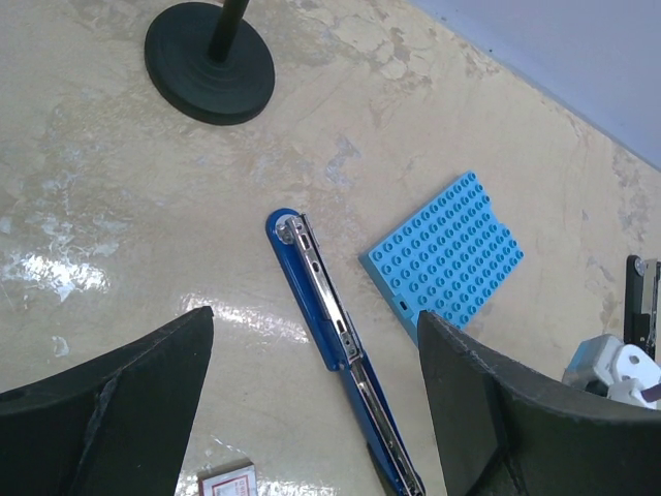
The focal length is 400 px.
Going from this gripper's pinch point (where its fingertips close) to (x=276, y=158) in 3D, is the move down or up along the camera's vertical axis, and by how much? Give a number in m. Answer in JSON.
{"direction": "up", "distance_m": 0.112}

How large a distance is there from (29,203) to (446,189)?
0.38m

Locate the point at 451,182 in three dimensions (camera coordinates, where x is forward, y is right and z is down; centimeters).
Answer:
(48.6, 13.9, -8.3)

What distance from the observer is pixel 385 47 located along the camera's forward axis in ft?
1.58

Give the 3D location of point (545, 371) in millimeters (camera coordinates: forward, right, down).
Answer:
(496, 259, 149)

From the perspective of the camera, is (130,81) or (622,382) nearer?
(622,382)

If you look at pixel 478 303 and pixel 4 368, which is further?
pixel 478 303

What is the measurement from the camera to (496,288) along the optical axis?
0.46 m

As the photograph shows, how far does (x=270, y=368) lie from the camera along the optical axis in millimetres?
336

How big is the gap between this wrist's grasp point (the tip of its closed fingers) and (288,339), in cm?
21.1

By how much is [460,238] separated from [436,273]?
57 millimetres

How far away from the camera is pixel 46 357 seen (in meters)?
0.27

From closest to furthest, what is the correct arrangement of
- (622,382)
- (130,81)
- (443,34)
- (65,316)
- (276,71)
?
(622,382) → (65,316) → (130,81) → (276,71) → (443,34)

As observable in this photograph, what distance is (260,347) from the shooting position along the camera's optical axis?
33.7 cm

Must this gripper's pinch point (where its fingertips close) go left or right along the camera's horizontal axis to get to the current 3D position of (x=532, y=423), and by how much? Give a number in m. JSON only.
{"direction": "right", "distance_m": 0.040}

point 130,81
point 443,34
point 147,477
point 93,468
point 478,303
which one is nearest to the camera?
point 93,468

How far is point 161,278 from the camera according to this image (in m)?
0.31

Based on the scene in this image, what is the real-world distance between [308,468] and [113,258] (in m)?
0.23

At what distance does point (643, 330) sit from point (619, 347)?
40.3cm

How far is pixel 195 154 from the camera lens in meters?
0.34

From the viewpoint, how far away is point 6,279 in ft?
0.87

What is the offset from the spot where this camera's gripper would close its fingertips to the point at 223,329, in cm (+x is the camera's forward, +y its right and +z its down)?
(17.7, -8.4, 3.9)

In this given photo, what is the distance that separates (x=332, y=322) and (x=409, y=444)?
0.491ft

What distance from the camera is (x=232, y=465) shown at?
0.31 meters

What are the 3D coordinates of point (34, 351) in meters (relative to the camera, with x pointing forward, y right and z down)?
(0.265, -0.201, 0.067)

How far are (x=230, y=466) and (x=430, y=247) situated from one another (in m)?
0.27

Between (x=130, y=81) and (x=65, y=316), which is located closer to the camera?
(x=65, y=316)
